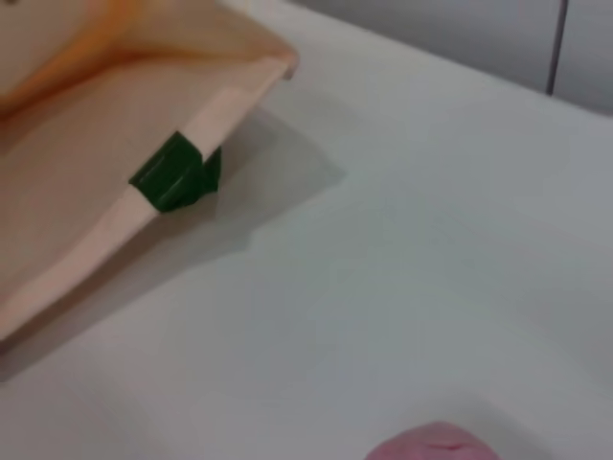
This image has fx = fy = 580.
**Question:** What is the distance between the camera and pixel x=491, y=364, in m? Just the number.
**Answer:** 0.274

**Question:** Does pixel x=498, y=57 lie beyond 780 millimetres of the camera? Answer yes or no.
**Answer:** no

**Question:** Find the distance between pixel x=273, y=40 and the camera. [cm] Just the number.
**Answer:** 32.5

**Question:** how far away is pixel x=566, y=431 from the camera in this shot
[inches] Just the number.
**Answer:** 9.8

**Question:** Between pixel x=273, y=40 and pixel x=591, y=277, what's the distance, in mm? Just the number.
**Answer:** 209

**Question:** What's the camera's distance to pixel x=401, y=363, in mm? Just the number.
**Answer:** 281

